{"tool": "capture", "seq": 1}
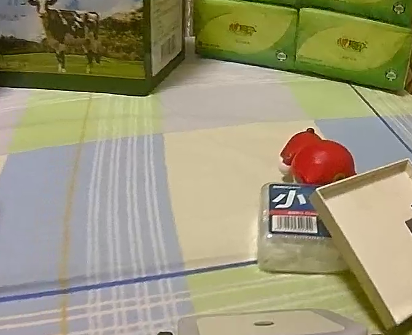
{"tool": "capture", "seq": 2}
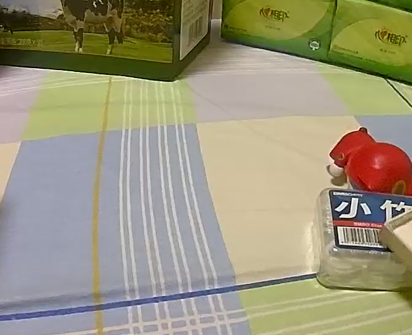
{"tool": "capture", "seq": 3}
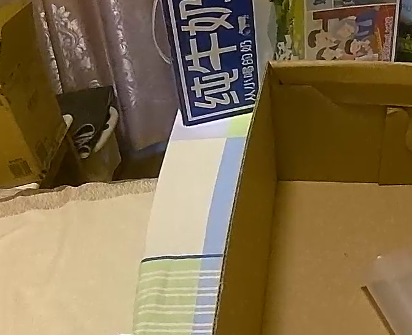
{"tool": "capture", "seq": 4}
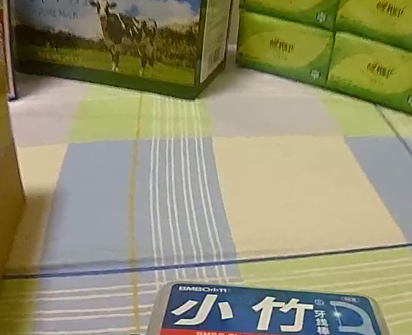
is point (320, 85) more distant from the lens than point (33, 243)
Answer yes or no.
yes
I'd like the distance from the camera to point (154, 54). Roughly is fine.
I'd say 52cm.
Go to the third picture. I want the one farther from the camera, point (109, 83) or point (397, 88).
Point (109, 83) is farther.
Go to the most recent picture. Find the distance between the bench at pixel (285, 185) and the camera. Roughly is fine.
About 41cm from the camera.
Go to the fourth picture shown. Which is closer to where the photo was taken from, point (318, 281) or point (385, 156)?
Point (318, 281) is the nearer one.
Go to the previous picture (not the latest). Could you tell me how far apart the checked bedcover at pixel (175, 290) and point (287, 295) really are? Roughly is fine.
Best guess: 9cm.
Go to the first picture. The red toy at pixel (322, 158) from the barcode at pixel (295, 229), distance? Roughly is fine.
About 7cm.
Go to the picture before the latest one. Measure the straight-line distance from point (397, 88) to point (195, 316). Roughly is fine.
~24cm
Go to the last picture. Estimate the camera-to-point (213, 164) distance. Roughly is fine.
Maybe 43cm.
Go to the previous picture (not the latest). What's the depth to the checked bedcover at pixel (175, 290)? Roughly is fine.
36cm from the camera.
